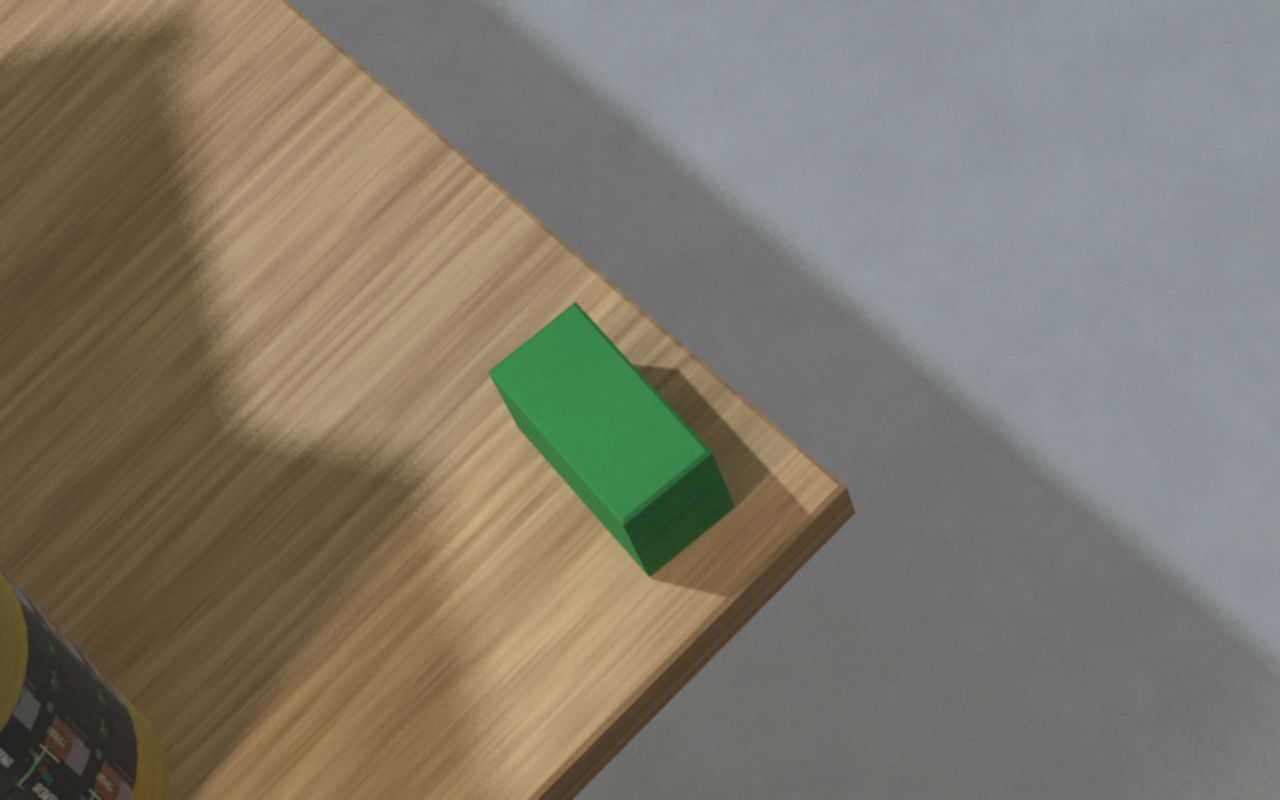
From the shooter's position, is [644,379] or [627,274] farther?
[627,274]

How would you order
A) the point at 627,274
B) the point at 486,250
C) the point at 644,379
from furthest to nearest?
the point at 627,274
the point at 486,250
the point at 644,379

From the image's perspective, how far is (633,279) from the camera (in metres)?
2.27

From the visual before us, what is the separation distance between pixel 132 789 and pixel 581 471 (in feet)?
0.61

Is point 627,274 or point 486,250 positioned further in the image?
point 627,274

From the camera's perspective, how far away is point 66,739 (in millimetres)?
1176

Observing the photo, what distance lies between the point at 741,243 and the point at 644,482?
1043 mm

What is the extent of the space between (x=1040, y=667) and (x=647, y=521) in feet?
3.04

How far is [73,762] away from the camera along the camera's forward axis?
118.6 cm

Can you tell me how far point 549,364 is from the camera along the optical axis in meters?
1.26

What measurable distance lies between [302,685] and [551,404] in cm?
13.7

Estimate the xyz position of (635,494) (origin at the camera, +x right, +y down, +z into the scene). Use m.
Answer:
(-0.002, 0.032, 1.233)

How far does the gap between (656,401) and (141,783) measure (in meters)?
0.22

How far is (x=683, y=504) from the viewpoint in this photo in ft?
4.11

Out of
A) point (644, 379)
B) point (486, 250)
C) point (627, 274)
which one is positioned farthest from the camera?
point (627, 274)

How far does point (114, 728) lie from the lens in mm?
1221

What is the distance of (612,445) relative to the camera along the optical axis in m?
1.24

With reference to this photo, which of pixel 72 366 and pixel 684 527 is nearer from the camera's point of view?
pixel 684 527

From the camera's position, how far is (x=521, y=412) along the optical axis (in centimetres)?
125.9

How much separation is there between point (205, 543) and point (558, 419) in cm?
15.1

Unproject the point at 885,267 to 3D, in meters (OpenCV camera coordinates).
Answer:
(0.150, -0.081, 2.245)

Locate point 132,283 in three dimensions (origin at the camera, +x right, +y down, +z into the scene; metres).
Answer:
(-0.188, -0.043, 1.359)

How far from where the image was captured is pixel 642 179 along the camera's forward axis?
2296 millimetres
